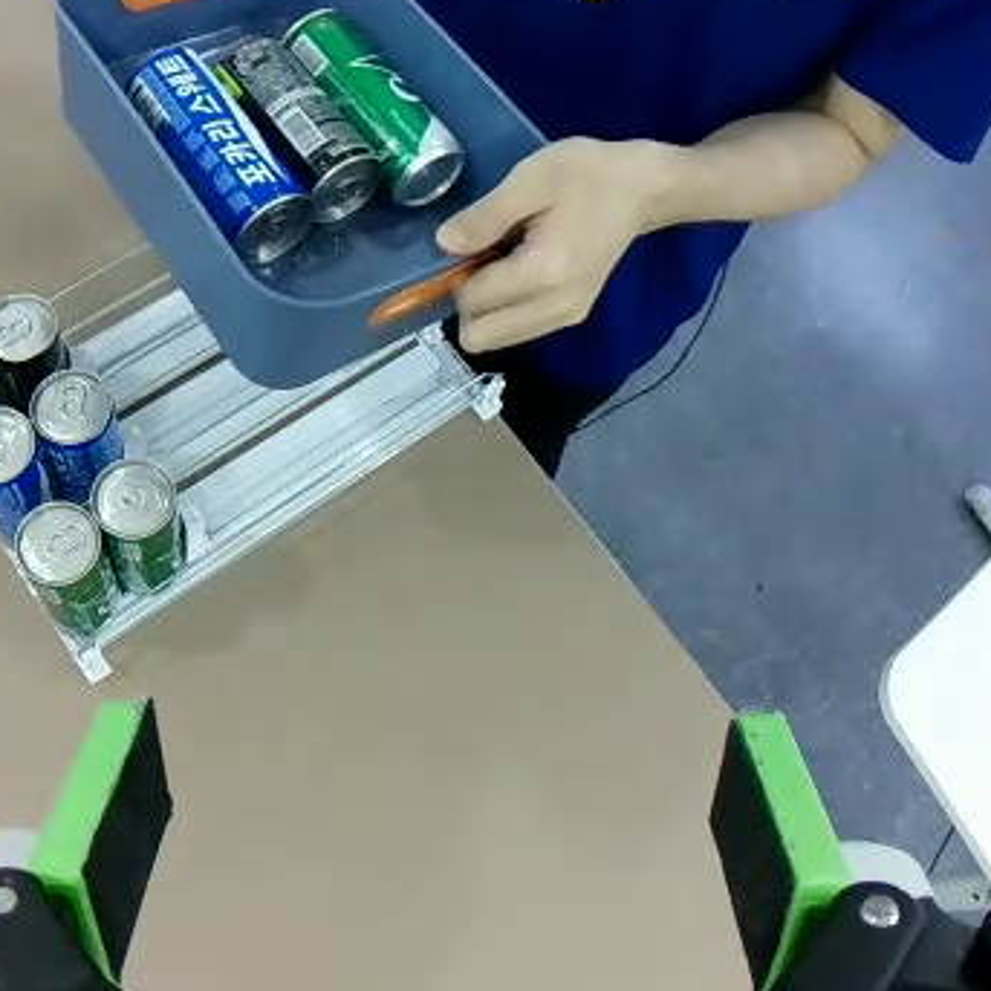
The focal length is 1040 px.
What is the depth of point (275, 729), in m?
0.702
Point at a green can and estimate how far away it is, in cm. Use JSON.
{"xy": [67, 570], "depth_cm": 58.2}
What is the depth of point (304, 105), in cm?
56.6
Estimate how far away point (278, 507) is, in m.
0.763
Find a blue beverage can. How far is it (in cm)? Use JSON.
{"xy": [73, 417], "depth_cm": 62.1}
